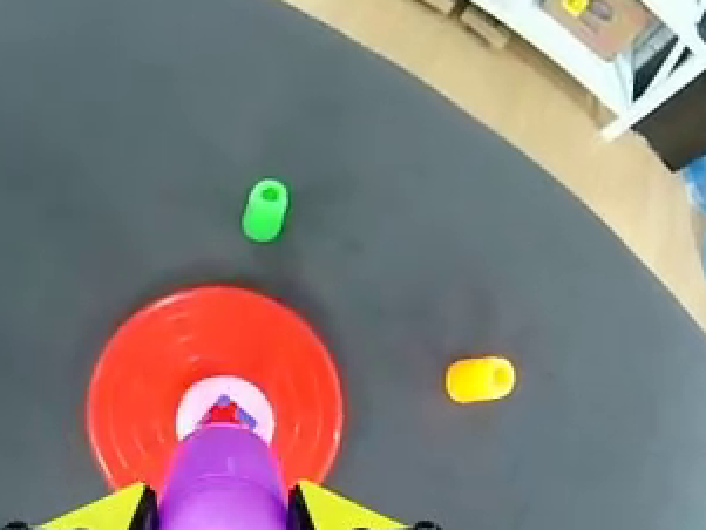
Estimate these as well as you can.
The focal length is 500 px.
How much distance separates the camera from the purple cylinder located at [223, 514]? Depth: 8.7 centimeters.
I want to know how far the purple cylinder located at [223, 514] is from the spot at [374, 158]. I'd say 35.0 centimeters.
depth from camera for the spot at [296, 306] 35.3 centimeters from the camera.
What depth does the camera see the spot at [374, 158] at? 40.6 centimeters, roughly.
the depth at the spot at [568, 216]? Looks like 45.7 centimeters.
